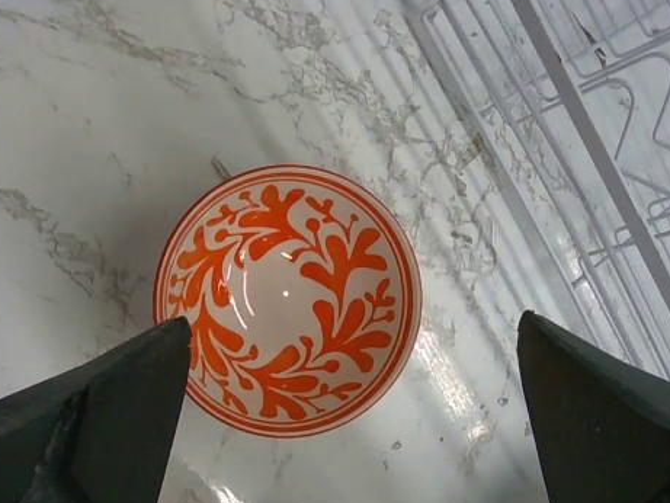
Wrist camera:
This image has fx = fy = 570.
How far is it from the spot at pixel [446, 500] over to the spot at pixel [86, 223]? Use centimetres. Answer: 24.3 centimeters
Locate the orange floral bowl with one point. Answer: [288, 301]
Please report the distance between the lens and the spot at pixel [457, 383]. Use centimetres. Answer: 32.4 centimeters
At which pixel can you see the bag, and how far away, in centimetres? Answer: I don't see any bag in this image.
